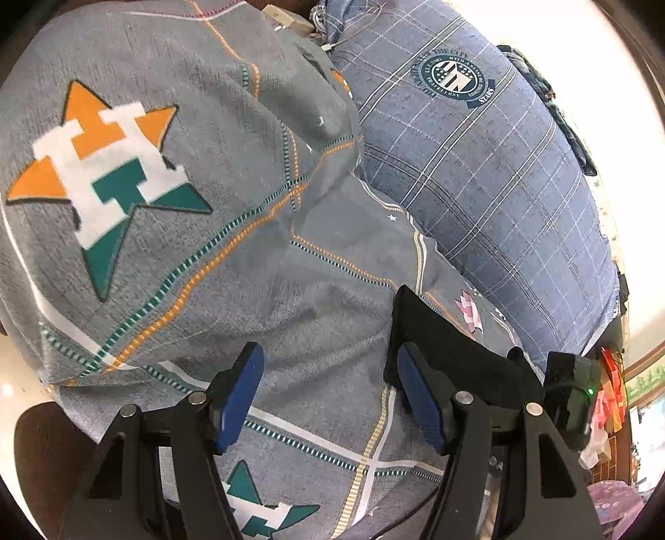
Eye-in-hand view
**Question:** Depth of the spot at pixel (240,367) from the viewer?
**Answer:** It's about 3.6 in away.

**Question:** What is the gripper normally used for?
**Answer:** Grasping and holding objects

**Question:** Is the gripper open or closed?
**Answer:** The gripper is open, with its two fingers apart.

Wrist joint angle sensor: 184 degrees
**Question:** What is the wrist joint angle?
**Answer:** The wrist joint angle is 184 degrees.

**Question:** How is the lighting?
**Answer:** Bright enough, with a blown-out area at upper right

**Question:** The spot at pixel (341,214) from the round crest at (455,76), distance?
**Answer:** Estimated: 14.8 in.

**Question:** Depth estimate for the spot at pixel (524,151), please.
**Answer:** I'd say 14.8 in.

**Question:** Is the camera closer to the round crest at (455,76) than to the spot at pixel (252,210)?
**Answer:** no

